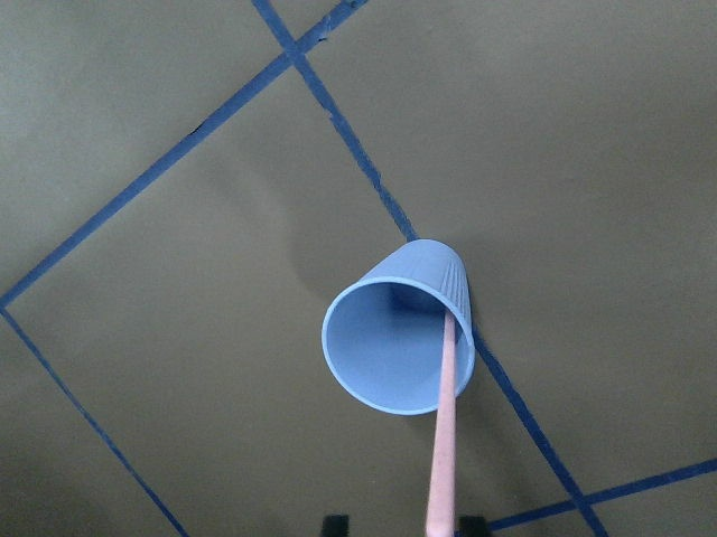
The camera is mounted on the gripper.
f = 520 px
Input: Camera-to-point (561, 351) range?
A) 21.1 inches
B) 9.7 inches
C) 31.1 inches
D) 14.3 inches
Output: D
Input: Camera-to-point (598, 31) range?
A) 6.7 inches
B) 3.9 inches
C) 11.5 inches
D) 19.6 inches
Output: C
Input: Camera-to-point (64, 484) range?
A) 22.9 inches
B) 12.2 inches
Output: A
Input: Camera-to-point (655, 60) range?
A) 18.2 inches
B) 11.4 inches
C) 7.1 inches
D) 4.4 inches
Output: B
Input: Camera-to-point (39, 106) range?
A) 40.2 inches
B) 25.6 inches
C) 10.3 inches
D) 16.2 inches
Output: D
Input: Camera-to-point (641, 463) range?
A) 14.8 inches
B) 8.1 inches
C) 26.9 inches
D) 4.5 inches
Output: A
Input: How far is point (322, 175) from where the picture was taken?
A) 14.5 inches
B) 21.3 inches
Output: A
